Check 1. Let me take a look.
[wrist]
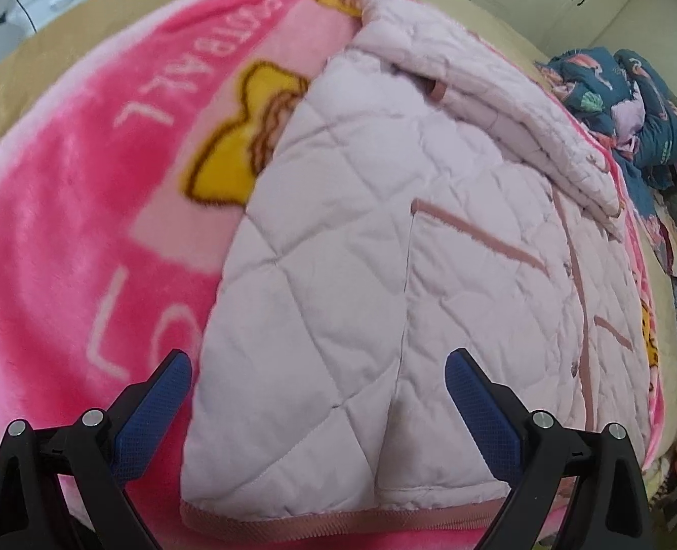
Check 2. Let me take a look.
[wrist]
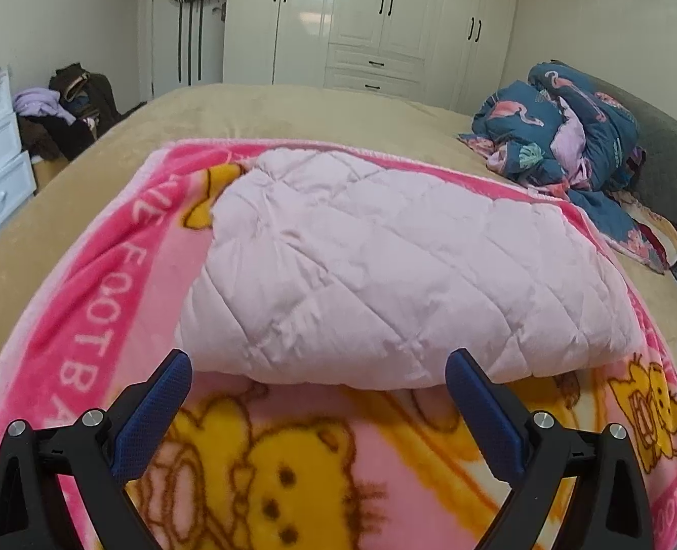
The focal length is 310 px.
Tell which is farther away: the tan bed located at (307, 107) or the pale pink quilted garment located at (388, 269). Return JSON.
{"estimate": "tan bed"}

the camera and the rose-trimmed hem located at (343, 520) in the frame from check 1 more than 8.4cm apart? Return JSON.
{"estimate": true}

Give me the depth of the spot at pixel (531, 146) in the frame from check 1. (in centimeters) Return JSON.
{"estimate_cm": 28.8}

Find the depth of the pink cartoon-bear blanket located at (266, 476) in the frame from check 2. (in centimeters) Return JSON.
{"estimate_cm": 19.1}

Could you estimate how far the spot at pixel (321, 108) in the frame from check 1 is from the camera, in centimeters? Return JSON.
{"estimate_cm": 19.9}

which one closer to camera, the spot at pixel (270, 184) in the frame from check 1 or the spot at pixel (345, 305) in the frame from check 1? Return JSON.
{"estimate": "spot at pixel (345, 305) in the frame from check 1"}

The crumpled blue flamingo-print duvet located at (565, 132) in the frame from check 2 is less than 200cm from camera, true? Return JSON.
{"estimate": true}

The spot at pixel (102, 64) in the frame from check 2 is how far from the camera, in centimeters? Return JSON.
{"estimate_cm": 151.2}

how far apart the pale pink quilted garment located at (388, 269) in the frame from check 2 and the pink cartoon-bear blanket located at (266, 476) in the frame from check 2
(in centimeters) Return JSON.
{"estimate_cm": 17.9}

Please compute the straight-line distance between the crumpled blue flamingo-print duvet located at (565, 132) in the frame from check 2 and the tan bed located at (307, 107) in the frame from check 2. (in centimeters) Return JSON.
{"estimate_cm": 92.4}

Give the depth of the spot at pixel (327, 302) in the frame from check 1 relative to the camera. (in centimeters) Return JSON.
{"estimate_cm": 13.9}

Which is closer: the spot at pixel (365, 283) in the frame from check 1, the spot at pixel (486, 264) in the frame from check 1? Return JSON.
{"estimate": "spot at pixel (365, 283) in the frame from check 1"}

